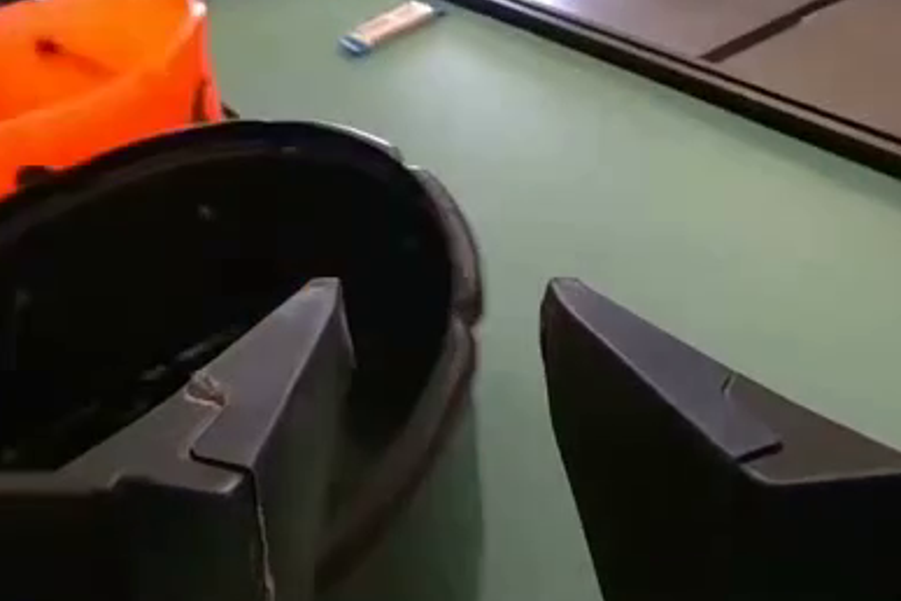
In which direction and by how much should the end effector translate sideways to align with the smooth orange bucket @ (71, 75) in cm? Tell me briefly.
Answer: It comes to 19.9 cm to the left.
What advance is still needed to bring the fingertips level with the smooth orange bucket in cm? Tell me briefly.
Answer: I'd say 34.6 cm.
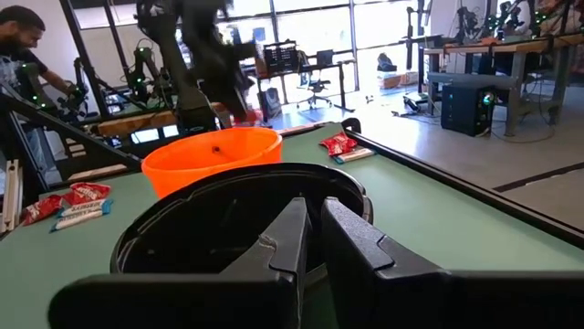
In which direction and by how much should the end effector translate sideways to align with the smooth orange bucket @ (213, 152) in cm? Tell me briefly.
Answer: It comes to 13.5 cm to the left.
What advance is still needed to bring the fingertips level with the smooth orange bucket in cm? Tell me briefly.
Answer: I'd say 35.2 cm.
